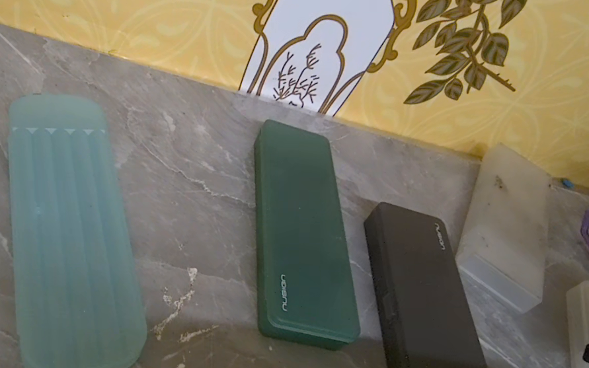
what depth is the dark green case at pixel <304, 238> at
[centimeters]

35.6 centimeters

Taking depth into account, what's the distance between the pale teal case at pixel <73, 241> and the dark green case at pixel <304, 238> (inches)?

6.9 inches

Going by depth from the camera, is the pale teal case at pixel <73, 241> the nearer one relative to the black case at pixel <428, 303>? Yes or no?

yes

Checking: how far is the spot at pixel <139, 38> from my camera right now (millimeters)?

448 millimeters

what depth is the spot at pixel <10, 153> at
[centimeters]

29.3 centimeters

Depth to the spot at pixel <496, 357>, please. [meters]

0.404 meters

